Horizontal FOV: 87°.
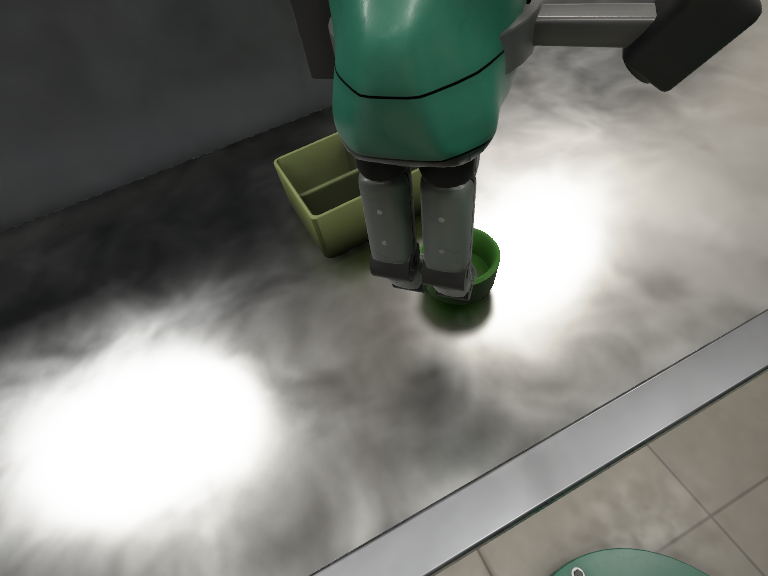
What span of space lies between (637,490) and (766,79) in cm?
92.8

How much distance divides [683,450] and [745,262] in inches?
38.72

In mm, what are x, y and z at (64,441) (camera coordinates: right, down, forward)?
(-204, 98, 257)

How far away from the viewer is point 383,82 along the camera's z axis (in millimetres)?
102

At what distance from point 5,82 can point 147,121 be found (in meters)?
0.101

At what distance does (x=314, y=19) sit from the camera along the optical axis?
13.4 cm

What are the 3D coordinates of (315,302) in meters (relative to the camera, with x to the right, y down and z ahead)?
(-0.050, 0.011, 0.296)

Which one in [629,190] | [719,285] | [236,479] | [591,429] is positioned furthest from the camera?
[629,190]

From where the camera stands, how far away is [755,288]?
254mm

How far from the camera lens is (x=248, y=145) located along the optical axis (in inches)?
17.26

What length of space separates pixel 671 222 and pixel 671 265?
0.042 metres

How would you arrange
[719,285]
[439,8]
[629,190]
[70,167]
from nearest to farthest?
[439,8], [719,285], [629,190], [70,167]

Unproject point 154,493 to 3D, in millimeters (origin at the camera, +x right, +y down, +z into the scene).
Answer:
(-131, 117, 230)

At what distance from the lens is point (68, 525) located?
22.6 cm

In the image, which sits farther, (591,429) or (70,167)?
(70,167)

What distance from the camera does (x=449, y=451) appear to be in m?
0.221

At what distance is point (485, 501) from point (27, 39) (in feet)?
1.507

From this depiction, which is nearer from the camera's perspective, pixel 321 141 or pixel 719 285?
pixel 719 285

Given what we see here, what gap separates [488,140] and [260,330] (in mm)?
219

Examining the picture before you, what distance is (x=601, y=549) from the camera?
0.906 m

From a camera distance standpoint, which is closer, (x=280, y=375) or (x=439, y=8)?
(x=439, y=8)

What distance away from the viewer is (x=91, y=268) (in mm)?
354

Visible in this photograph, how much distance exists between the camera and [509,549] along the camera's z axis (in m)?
0.929
